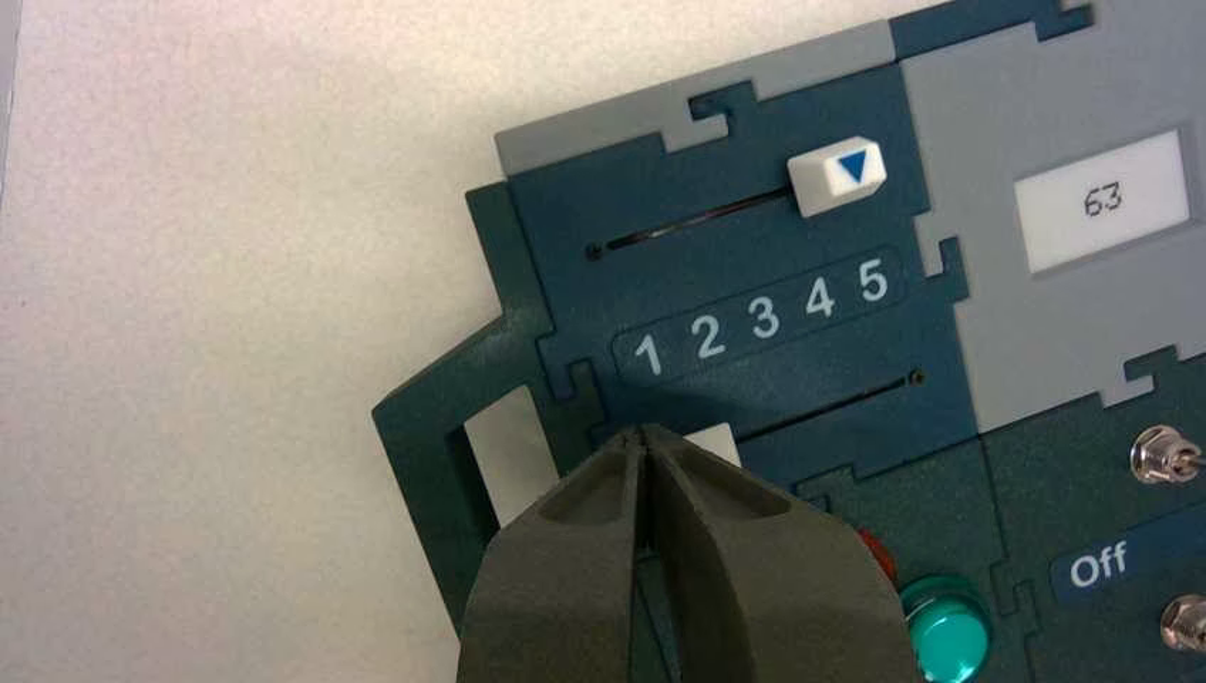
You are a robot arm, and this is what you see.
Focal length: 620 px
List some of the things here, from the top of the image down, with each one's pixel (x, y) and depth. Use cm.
- small display screen: [1075, 211], 16.1 cm
- green push button: [949, 631], 16.1 cm

